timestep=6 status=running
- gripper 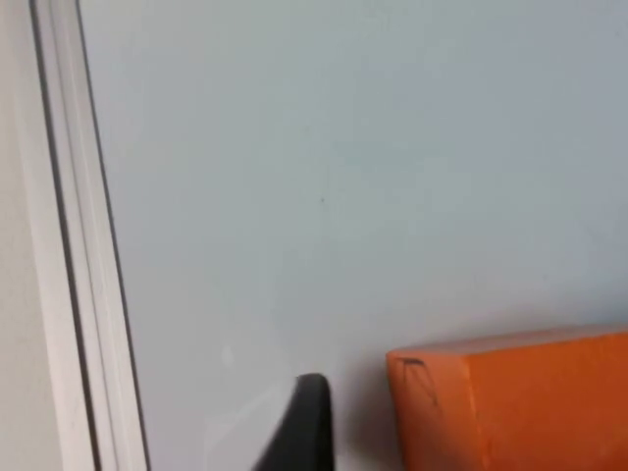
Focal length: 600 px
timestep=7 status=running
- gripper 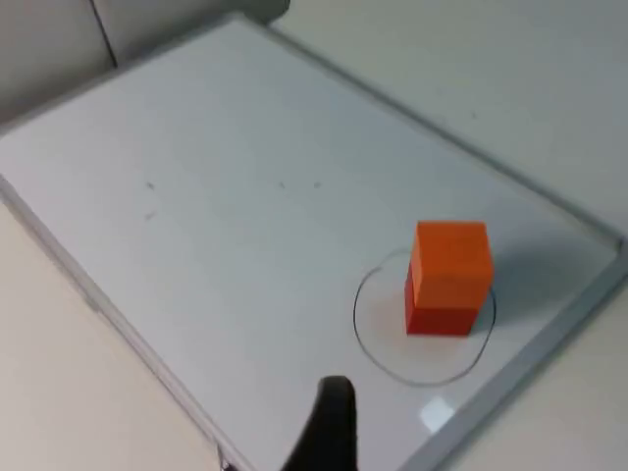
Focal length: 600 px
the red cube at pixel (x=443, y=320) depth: 0.479 m
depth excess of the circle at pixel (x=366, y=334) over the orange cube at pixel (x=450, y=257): 0.078 m
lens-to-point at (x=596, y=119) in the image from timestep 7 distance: 0.667 m
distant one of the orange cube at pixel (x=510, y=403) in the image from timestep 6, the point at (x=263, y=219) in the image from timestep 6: The point at (x=263, y=219) in the image from timestep 6
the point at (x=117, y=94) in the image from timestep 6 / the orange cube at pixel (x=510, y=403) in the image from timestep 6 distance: 0.121 m
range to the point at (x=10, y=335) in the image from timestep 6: 0.148 m
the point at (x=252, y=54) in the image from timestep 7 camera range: 0.763 m
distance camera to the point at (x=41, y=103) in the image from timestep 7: 0.754 m
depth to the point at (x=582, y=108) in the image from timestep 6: 0.178 m
